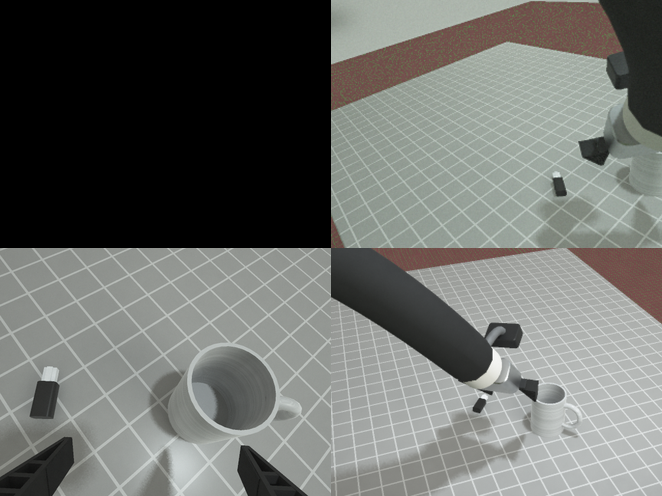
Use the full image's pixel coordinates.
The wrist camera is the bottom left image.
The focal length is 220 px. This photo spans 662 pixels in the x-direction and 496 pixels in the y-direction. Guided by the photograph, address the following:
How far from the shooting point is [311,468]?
0.217 m

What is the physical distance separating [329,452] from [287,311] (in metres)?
0.179

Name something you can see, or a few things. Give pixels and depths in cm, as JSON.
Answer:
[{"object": "mug", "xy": [227, 396], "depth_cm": 22.0}, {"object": "plug", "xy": [46, 395], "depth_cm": 19.4}]

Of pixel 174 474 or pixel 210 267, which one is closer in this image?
pixel 174 474

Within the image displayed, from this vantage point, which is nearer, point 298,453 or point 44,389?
point 44,389

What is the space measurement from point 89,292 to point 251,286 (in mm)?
217

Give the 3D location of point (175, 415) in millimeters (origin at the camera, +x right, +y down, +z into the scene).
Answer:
(9, 37, 186)

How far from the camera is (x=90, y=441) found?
0.646 ft

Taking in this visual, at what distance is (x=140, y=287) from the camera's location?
0.894 ft

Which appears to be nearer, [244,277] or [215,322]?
[215,322]

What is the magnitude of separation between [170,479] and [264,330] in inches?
8.20

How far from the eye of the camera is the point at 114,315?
0.825 ft

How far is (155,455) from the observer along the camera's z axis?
20.1 cm

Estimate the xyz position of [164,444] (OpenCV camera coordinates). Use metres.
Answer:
(-0.001, 0.069, 0.206)

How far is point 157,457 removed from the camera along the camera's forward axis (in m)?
0.200

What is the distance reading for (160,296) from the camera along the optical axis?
0.272 m

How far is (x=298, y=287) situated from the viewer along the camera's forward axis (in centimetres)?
31.5

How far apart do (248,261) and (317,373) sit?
185 mm
